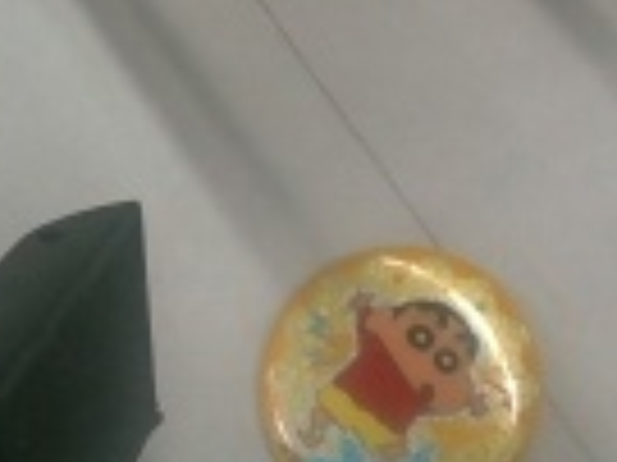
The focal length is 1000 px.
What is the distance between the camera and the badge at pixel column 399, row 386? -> 0.152 meters
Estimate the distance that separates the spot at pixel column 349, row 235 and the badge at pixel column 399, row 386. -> 0.029 meters
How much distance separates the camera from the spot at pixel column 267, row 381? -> 0.158 meters
